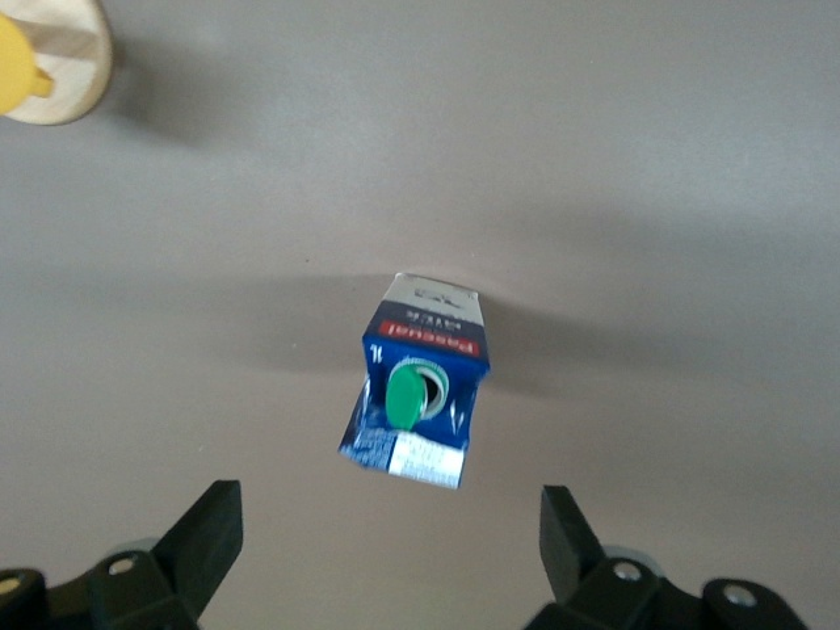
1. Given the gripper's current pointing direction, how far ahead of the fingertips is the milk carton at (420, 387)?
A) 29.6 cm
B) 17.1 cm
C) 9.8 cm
C) 9.8 cm
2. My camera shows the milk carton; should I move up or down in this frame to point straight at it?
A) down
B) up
B) up
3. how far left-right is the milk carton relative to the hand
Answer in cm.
Right by 0.8 cm
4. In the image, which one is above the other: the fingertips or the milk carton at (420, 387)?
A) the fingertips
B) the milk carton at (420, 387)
B) the milk carton at (420, 387)
